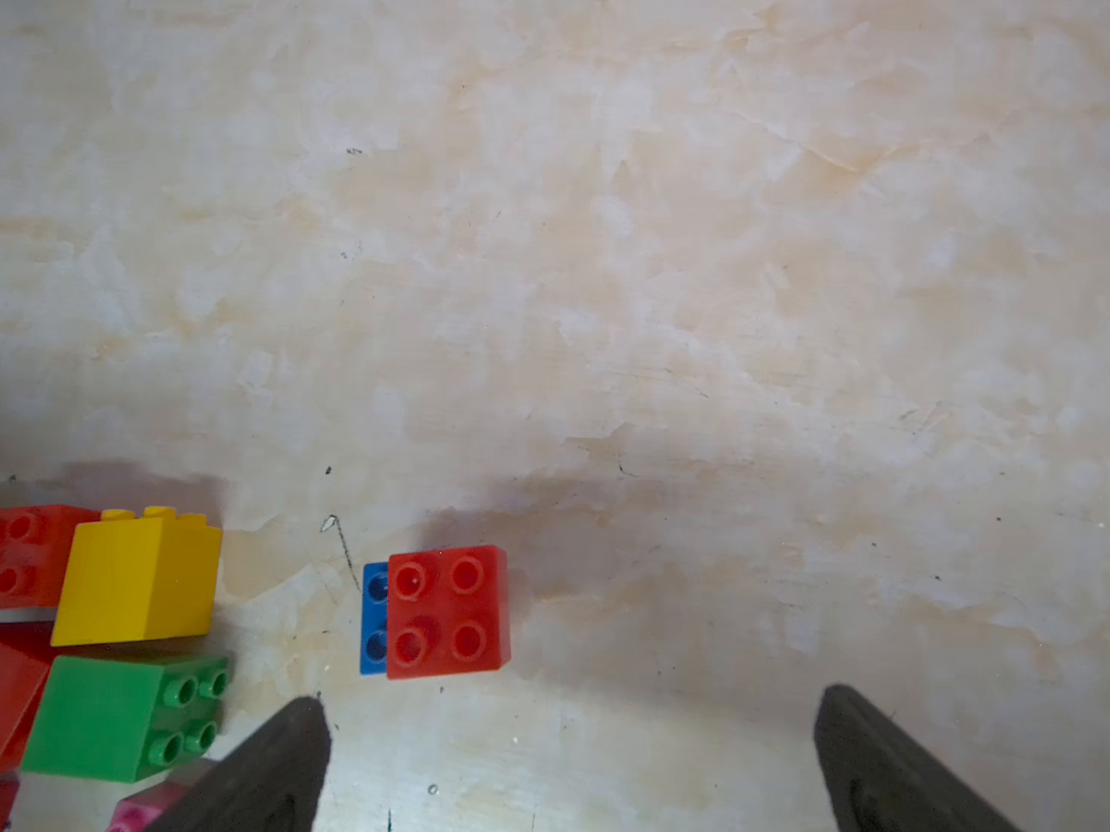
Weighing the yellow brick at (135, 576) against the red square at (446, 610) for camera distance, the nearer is the red square.
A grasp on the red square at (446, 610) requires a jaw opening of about 1.3 in.
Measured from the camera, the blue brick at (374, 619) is 6.4 in away.
